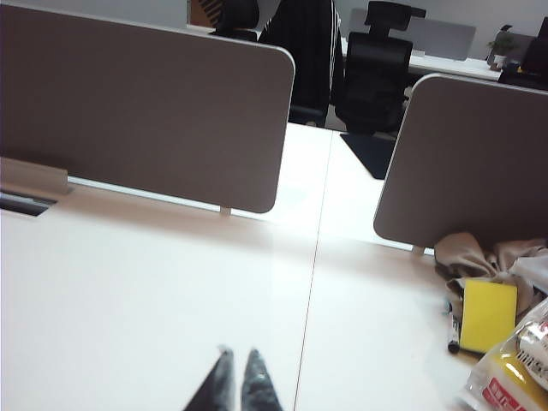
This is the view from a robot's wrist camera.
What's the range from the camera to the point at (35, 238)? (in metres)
Close to 0.669 m.

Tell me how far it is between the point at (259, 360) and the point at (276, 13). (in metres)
That's roughly 2.526 m.

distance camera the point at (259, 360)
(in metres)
Roughly 0.513 m from the viewpoint.

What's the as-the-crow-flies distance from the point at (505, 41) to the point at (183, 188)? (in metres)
They're about 4.193 m apart.

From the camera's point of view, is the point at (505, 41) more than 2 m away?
Yes.

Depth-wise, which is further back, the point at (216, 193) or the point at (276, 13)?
The point at (276, 13) is deeper.

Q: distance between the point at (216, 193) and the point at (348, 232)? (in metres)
Around 0.288 m, point to point.

